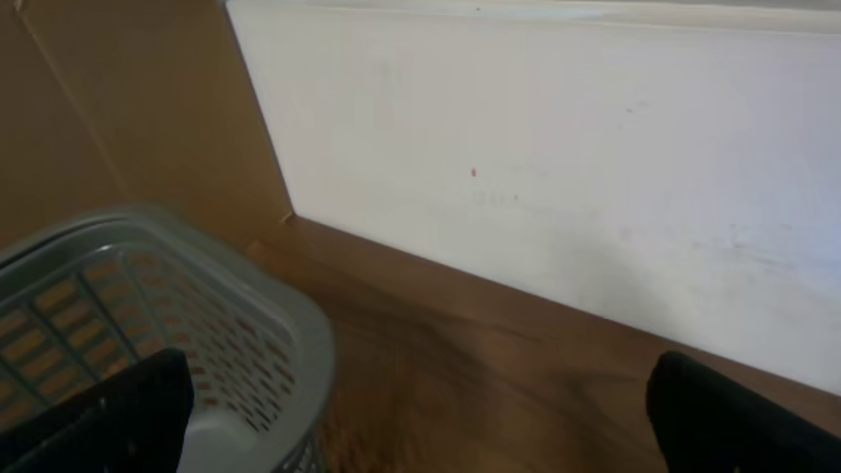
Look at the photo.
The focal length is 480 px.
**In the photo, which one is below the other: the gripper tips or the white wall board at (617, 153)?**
the gripper tips

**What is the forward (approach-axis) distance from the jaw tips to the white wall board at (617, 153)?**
36.9 cm

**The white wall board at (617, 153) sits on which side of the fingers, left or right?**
right

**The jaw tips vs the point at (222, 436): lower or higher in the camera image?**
higher

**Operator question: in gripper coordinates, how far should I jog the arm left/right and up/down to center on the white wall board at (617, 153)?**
right: 19.5 cm, then down: 8.5 cm

